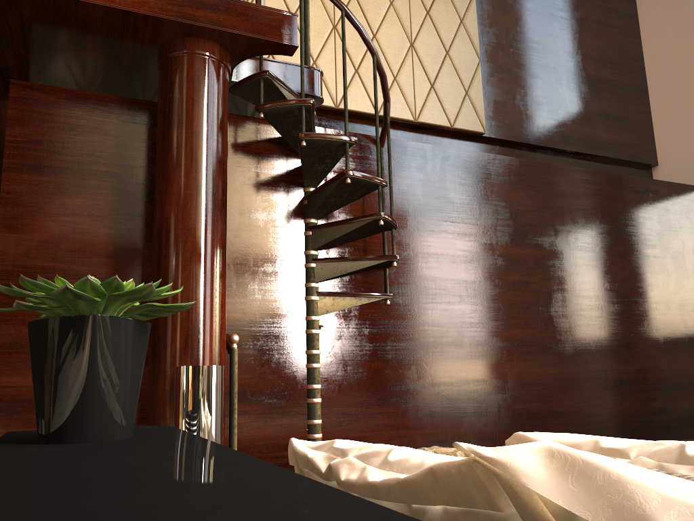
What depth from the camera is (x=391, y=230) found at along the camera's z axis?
306cm

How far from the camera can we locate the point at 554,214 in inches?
151

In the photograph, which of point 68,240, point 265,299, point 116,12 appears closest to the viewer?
point 116,12

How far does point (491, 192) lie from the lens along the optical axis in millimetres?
3644

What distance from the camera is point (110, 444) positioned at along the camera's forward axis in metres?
0.68

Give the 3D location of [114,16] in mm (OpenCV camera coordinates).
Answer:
(-950, -994, 2453)

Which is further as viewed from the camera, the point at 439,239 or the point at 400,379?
the point at 439,239

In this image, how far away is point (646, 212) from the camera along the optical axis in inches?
165

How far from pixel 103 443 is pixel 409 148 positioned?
2.96 m

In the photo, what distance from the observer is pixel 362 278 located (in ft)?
10.4

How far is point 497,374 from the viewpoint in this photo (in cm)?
341

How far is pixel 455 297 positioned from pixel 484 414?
2.18 ft

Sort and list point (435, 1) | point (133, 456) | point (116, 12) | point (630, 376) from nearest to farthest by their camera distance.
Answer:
point (133, 456)
point (116, 12)
point (630, 376)
point (435, 1)

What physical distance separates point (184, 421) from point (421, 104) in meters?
3.54

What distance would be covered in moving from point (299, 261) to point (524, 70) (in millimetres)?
2840

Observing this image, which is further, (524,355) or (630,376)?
(630,376)

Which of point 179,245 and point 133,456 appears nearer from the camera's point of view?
point 133,456

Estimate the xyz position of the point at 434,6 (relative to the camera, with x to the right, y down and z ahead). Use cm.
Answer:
(65, -189, 448)

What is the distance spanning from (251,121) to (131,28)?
73cm

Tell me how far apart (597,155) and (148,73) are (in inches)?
144

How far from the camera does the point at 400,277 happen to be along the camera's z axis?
10.7 feet

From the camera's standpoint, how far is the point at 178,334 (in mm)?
2371

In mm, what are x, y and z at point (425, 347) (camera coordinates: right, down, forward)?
(423, 471, 3251)
